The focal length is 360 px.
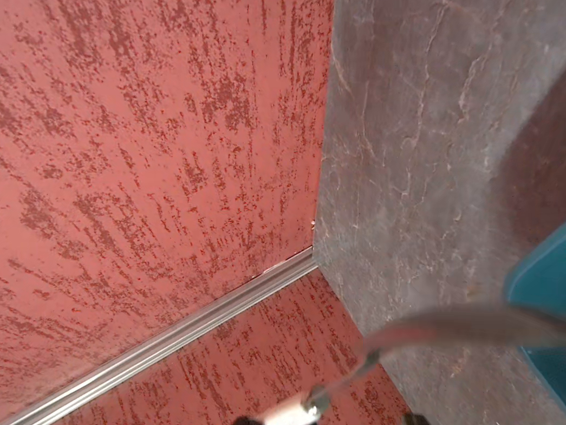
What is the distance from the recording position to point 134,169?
39.2cm

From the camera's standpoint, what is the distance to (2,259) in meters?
0.39

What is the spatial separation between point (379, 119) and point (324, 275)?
0.42m

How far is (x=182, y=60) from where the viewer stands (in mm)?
334

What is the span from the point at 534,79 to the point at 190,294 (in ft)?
1.91

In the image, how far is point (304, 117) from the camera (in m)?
0.47

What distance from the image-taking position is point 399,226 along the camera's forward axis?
1.279 ft

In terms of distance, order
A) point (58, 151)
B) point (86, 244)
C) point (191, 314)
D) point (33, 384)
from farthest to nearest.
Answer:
point (191, 314) → point (33, 384) → point (86, 244) → point (58, 151)

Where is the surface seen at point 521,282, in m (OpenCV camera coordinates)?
(0.131, 0.036, 0.183)

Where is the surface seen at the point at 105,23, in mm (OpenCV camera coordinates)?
(-123, -125, 284)

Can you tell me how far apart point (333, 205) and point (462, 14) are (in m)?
0.33

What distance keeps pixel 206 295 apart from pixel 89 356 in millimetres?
198

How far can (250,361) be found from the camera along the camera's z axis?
0.69 metres

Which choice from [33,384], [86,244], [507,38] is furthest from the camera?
[33,384]

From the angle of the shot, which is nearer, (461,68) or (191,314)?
(461,68)

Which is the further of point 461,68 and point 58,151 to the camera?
point 58,151

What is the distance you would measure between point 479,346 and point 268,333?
44.7 centimetres

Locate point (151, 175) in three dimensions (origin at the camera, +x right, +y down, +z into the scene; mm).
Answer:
(-137, -35, 411)

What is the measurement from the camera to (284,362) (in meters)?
0.69

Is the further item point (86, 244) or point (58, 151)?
point (86, 244)

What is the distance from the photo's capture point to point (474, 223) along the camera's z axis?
11.16 inches

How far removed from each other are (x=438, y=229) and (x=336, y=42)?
7.82 inches

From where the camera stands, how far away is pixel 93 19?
0.28m
